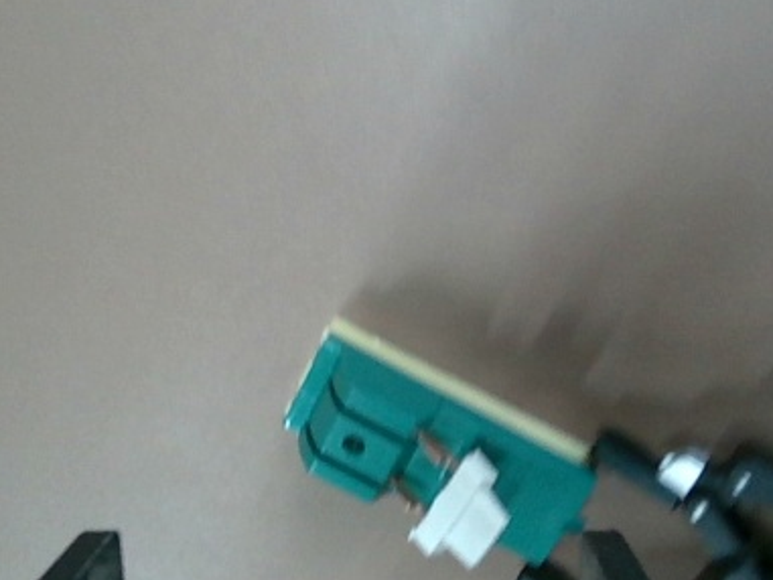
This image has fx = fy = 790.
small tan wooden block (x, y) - can't see any small tan wooden block
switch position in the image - (439,447)
